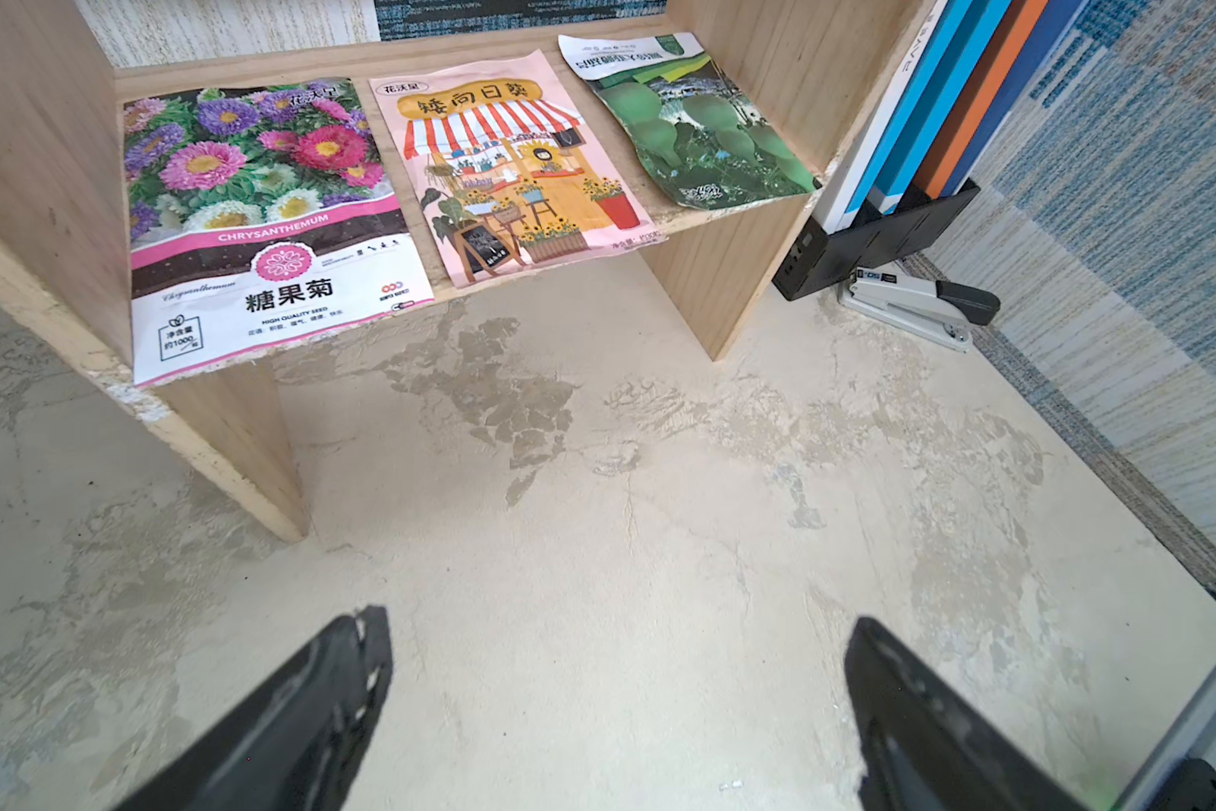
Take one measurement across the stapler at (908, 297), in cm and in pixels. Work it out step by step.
Physical size ≈ 14.5 cm
Opposite edges: (851, 276), (984, 325)
Apparent size = √((984 − 851)² + (325 − 276)²) = 142 px
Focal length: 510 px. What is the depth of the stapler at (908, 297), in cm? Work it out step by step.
Depth = focal length × physical size ÷ apparent size = 510 × 14.5 ÷ 142 = 52.1 cm
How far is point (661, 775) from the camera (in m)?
0.325
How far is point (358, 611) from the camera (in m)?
0.344
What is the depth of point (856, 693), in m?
0.094
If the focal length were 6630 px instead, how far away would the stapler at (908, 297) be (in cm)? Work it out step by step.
Depth = focal length × physical size ÷ apparent size = 6630 × 14.5 ÷ 142 = 677.0 cm
